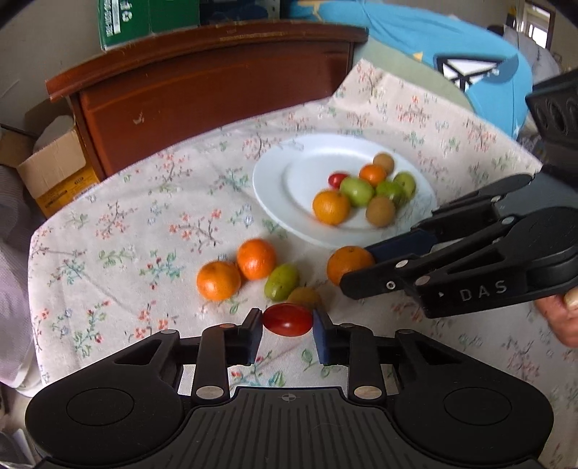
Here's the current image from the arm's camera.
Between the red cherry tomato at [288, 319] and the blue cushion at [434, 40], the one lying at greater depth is the blue cushion.
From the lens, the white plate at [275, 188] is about 10.6 inches away.
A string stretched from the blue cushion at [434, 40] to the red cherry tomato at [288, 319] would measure 17.4 inches.
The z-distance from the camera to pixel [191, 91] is 11.1 inches.
